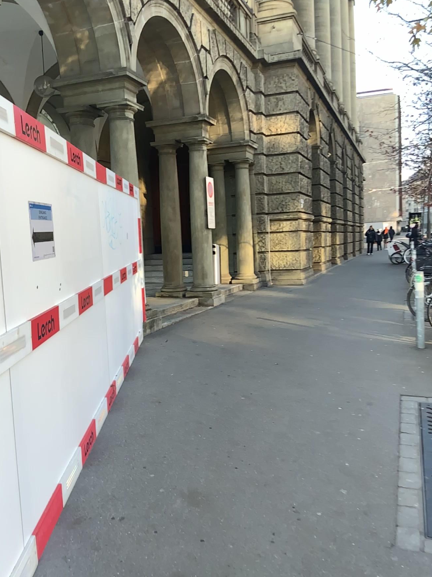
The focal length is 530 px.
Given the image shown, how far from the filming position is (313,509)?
289 cm

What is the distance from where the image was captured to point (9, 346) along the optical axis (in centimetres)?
224

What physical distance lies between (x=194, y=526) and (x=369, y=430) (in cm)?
174

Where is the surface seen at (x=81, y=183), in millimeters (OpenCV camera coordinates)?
(-973, -760, 3793)

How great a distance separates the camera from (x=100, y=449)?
371cm

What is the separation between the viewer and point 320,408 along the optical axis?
174 inches

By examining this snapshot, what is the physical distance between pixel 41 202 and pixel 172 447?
195 centimetres

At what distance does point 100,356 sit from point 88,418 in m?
0.70

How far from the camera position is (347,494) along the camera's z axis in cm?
304

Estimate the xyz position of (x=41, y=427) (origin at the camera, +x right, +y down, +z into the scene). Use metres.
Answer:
(-0.88, 0.70, 2.67)

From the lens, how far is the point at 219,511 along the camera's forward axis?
9.48 feet

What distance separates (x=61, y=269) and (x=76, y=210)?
629 millimetres

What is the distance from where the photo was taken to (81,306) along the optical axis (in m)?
3.67

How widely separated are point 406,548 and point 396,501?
0.45m

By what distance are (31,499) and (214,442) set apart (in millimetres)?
1570

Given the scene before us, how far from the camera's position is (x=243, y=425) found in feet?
13.5

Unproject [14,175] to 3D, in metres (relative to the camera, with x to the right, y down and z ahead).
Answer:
(-0.90, -0.51, 2.36)

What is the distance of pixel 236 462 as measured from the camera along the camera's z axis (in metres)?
3.48
